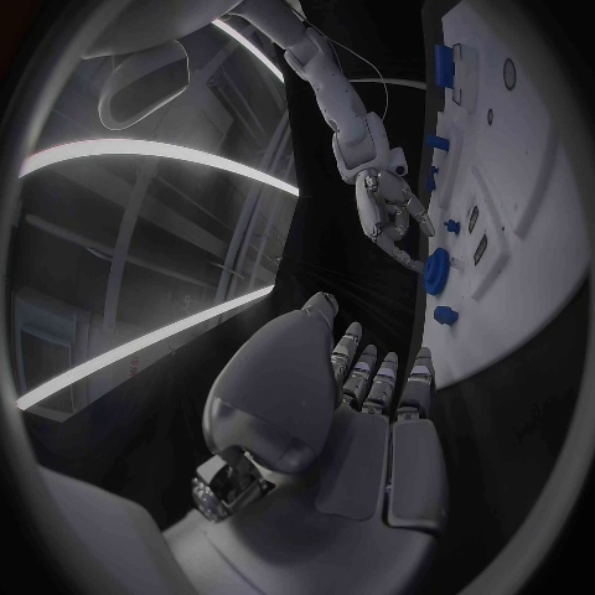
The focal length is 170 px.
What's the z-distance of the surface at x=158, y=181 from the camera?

Its depth is about 142 centimetres.

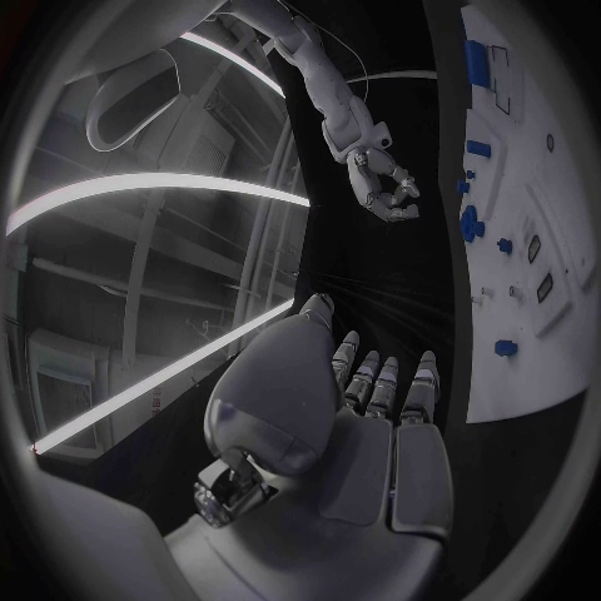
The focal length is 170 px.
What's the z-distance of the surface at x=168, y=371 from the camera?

Its depth is about 111 centimetres.

